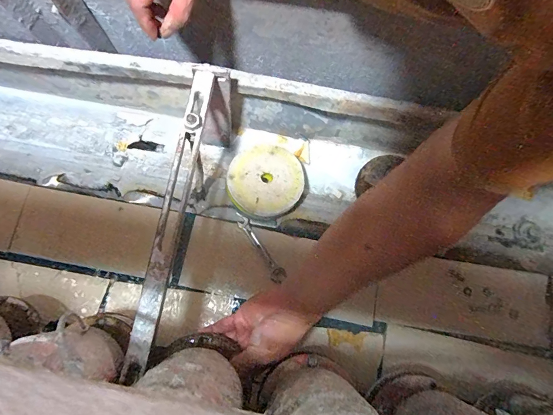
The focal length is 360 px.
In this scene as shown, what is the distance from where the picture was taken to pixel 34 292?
1.720 ft

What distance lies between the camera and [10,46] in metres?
0.483

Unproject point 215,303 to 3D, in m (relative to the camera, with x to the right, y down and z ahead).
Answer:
(-0.094, 0.147, 0.546)

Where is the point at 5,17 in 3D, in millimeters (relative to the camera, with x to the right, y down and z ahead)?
(-475, -332, 596)

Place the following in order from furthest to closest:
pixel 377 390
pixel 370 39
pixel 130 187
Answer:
1. pixel 130 187
2. pixel 370 39
3. pixel 377 390

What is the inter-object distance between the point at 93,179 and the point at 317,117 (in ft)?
1.254

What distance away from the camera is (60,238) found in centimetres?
55.2

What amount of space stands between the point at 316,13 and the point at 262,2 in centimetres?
7.6

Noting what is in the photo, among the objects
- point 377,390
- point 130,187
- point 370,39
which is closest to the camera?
point 377,390

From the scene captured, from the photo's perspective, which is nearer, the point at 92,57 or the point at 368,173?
the point at 92,57

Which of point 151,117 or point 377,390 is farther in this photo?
point 151,117

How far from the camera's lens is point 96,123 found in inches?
24.10

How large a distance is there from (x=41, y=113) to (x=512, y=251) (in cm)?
82.5

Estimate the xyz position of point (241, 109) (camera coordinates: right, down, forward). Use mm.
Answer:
(-58, -161, 584)

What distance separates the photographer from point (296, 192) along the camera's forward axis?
556 mm

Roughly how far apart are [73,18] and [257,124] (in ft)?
1.035

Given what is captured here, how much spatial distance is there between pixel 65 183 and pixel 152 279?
0.305 meters

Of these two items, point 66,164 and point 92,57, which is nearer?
point 92,57

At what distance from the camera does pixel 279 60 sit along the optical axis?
1.974ft

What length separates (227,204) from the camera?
587mm

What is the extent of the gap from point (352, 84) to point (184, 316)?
0.478 meters

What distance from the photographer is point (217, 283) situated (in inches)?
21.84

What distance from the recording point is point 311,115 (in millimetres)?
564
